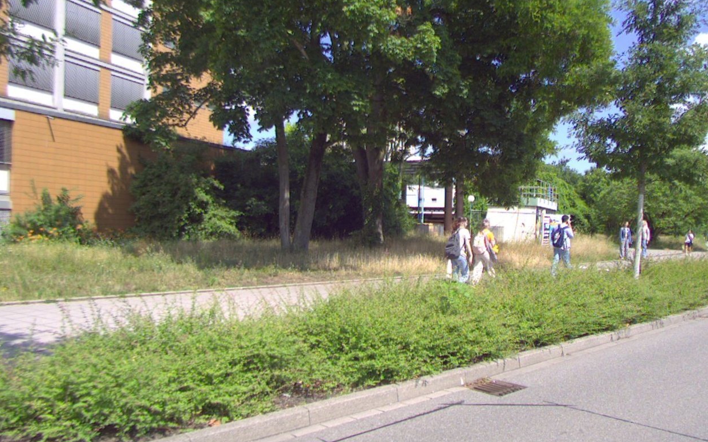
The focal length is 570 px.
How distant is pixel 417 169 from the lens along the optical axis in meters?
26.7

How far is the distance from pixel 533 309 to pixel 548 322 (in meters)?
0.34

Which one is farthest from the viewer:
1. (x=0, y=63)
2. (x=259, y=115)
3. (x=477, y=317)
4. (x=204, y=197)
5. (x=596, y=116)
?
(x=204, y=197)

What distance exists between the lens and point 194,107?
49.2 ft

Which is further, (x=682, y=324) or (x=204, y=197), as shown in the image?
(x=204, y=197)

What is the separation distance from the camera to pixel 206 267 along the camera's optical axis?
12999 millimetres

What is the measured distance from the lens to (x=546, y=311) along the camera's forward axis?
7383mm

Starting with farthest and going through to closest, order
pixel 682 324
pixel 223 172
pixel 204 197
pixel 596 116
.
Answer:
pixel 223 172
pixel 204 197
pixel 596 116
pixel 682 324

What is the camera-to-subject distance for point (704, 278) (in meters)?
11.7

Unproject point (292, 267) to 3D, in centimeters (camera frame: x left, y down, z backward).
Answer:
(152, 112, -1395)

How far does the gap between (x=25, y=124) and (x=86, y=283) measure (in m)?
12.0

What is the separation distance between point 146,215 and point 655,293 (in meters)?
18.9

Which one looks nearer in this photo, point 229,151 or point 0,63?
point 0,63

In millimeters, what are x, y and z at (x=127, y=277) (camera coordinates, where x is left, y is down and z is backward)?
(4542, 1097, -11431)

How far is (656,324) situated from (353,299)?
5.73 metres

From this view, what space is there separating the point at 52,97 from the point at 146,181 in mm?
15908

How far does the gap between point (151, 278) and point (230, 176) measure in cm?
1629

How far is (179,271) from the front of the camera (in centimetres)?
1228

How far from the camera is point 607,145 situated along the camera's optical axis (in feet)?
37.2

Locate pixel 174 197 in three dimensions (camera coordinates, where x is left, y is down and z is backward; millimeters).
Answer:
(7113, -898, -22595)

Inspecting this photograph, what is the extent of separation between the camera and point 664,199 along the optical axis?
42.3 m

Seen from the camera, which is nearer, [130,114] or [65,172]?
[130,114]

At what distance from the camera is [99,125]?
22.1 metres
